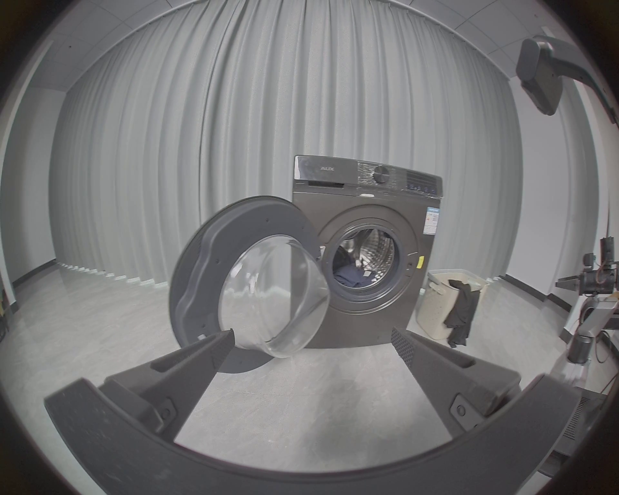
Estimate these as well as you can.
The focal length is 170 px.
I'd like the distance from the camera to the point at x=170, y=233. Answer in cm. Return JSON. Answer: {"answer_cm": 100.7}
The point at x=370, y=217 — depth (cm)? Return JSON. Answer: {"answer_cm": 57.9}
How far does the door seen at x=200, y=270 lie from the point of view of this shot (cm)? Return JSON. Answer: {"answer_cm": 24.1}
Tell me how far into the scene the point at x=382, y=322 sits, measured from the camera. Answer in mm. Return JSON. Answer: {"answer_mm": 706}
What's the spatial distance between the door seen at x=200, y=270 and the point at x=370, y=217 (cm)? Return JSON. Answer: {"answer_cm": 54.1}
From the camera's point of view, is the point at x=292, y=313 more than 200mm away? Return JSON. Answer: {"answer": true}
